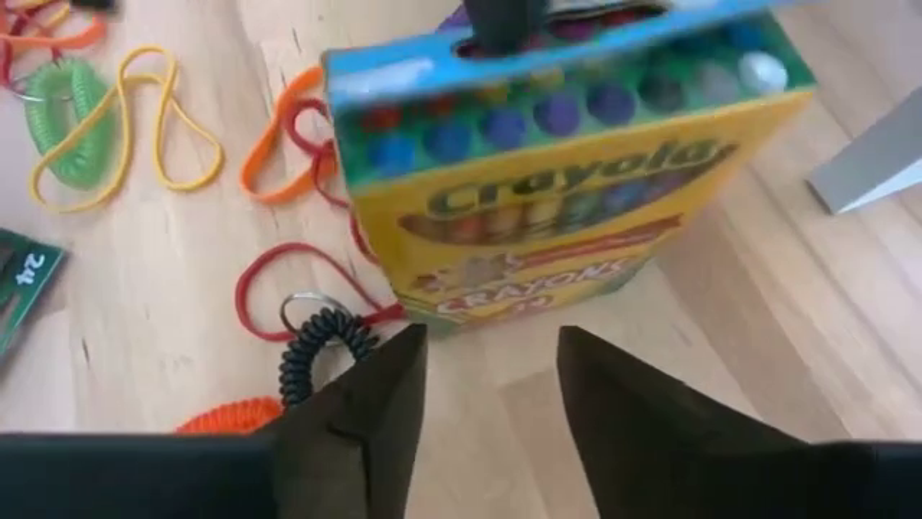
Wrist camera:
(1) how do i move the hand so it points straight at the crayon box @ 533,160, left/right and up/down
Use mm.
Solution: right by 0; up by 46
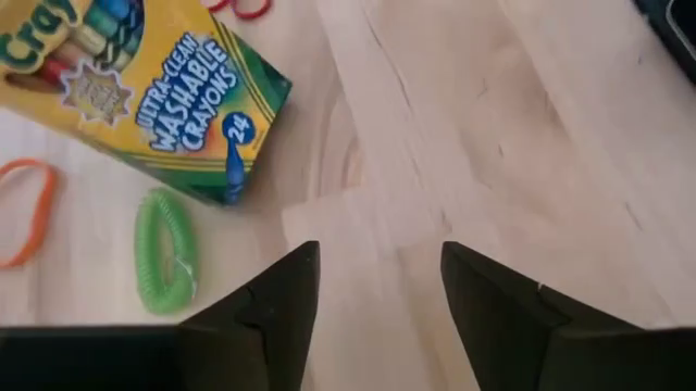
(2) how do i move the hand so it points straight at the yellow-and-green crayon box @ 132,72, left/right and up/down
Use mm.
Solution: left by 91; up by 55
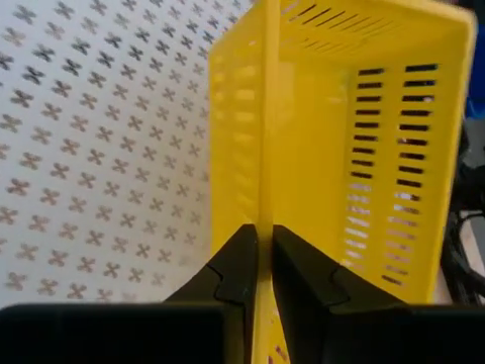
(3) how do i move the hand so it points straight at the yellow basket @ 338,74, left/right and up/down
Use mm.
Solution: right by 57; up by 50
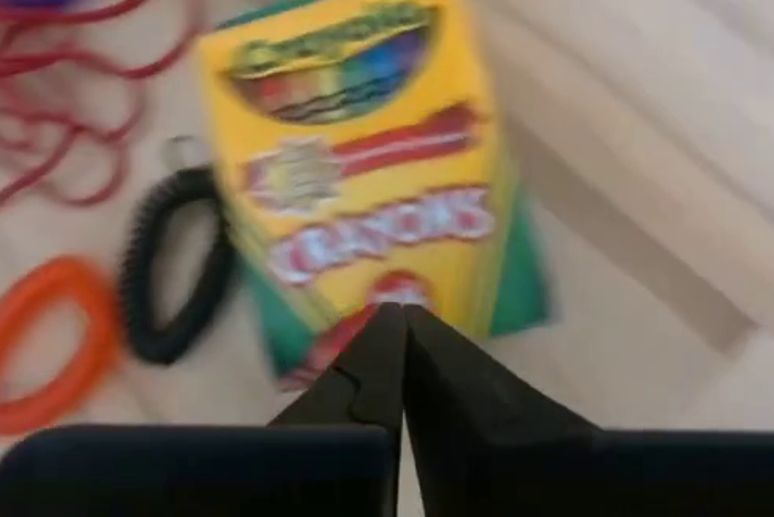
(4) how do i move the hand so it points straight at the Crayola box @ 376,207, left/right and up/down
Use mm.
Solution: left by 7; up by 19
